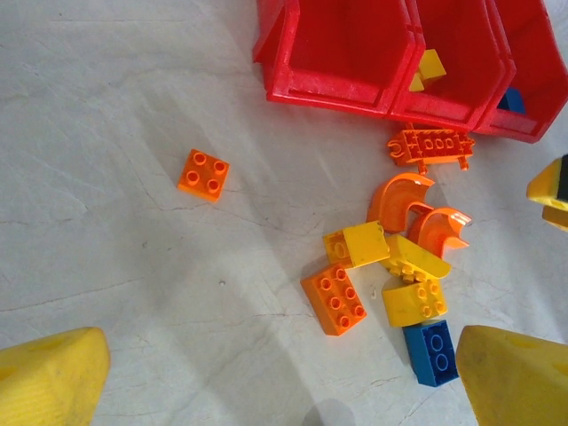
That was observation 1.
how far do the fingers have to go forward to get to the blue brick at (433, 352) 14.5 cm.
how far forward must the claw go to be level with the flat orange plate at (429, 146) 28.0 cm.
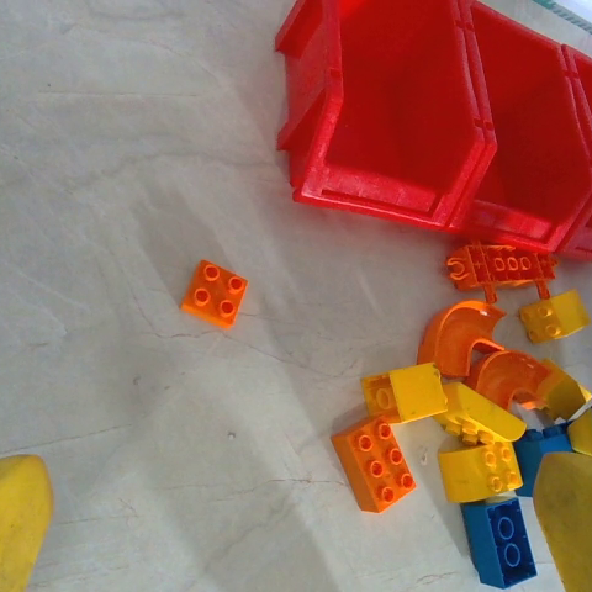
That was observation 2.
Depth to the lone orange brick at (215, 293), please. 28.2 cm.
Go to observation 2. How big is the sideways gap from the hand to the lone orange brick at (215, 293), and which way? 4.2 cm to the left.
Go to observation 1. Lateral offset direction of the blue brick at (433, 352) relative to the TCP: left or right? Right.
